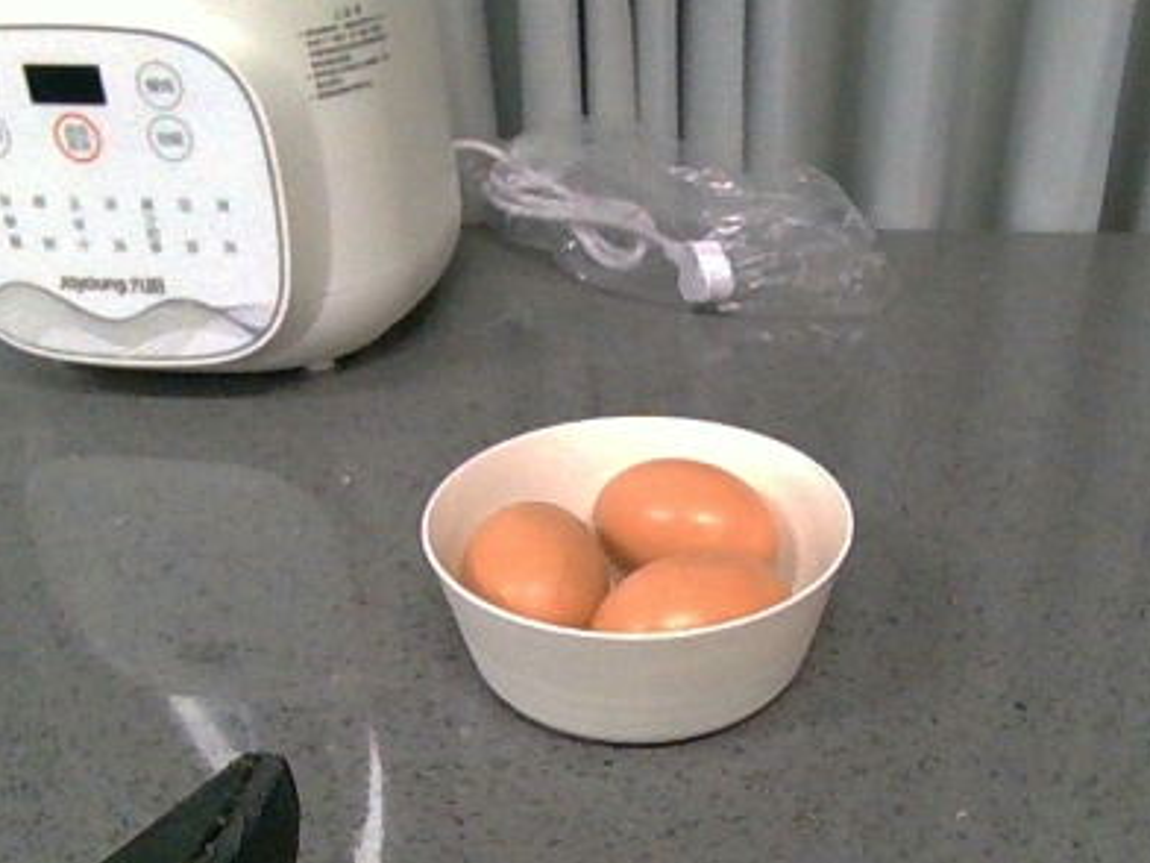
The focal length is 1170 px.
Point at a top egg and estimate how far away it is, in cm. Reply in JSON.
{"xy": [661, 509], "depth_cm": 34.8}
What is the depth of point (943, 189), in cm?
72.7
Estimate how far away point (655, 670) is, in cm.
28.7
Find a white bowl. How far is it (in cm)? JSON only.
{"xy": [635, 688], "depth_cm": 29.3}
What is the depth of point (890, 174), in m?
0.720
